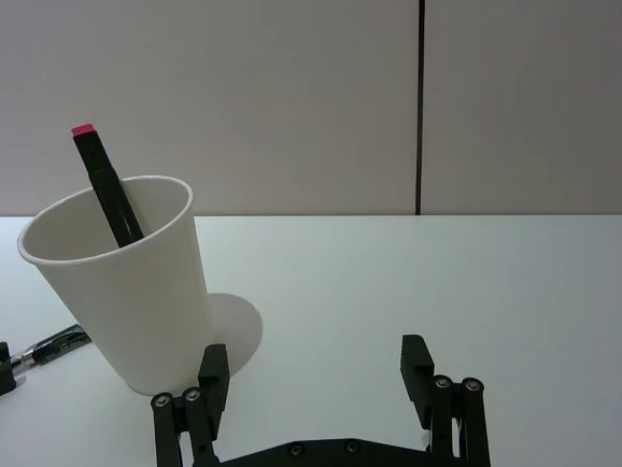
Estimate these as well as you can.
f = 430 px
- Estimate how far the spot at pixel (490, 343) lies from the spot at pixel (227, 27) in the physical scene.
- ~310mm.
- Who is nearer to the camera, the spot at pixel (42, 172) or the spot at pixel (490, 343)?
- The spot at pixel (490, 343).
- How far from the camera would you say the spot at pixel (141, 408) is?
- ~271mm.
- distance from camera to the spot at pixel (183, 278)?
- ~235mm.
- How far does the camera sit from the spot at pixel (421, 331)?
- ~302mm.
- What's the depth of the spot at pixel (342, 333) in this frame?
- ~307mm.
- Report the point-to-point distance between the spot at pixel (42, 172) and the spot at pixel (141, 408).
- ~312mm.
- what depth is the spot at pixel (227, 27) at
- ~336mm.
